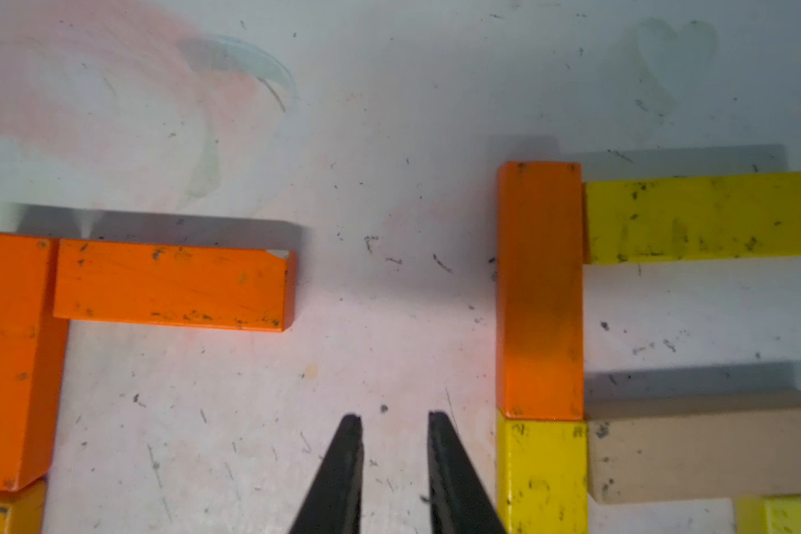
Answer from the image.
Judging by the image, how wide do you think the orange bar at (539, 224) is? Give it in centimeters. roughly 3.1 cm
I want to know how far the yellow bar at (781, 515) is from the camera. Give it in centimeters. roughly 13.4 cm
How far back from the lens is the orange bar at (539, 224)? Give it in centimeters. roughly 14.3 cm
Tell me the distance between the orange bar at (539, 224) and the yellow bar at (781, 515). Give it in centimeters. roughly 12.8 cm
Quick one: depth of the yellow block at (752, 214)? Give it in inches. roughly 5.5 in
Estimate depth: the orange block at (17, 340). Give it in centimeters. roughly 14.8 cm
